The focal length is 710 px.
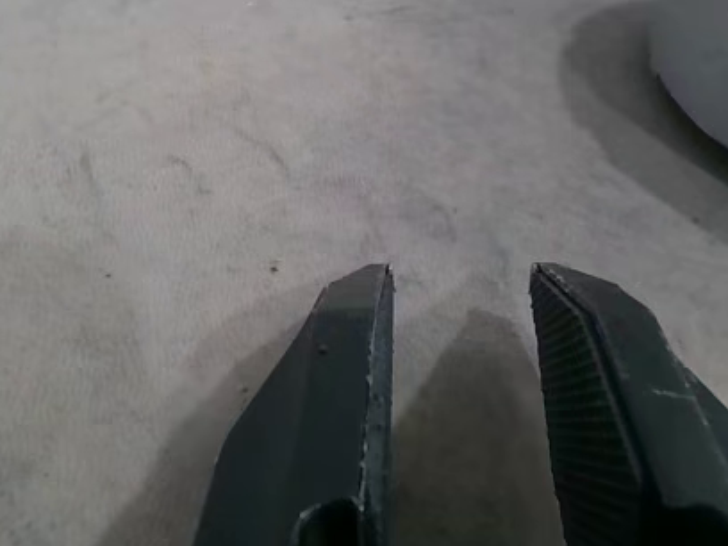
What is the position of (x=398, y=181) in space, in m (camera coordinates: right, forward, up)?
(0.006, 0.115, 0.015)

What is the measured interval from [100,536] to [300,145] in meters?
0.066

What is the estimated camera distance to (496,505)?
0.078 m

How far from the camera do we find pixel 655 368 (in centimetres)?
7.0

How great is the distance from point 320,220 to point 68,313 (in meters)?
0.037

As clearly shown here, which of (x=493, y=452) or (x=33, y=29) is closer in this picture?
(x=493, y=452)

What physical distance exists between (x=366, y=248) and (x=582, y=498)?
0.047m

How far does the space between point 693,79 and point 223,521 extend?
4.28 inches

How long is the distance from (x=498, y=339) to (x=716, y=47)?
0.221ft

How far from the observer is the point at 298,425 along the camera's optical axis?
6.9cm

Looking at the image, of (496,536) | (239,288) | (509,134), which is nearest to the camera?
(496,536)

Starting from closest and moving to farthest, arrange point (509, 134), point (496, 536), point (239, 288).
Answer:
1. point (496, 536)
2. point (239, 288)
3. point (509, 134)

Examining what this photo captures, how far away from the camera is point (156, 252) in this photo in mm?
101

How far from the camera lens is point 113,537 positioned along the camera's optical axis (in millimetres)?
77

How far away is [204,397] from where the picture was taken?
87 mm

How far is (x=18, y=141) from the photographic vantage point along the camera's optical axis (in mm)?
112

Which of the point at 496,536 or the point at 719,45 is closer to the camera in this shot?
the point at 496,536

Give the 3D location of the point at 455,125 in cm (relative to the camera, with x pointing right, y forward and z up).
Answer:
(1.7, 12.5, 2.6)

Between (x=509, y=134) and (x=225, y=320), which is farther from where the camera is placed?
(x=509, y=134)

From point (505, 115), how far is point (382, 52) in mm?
28

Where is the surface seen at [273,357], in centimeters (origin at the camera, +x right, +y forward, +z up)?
(-1.1, 9.1, -1.1)

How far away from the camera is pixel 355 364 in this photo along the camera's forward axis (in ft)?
0.248

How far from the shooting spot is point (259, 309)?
9.6 cm
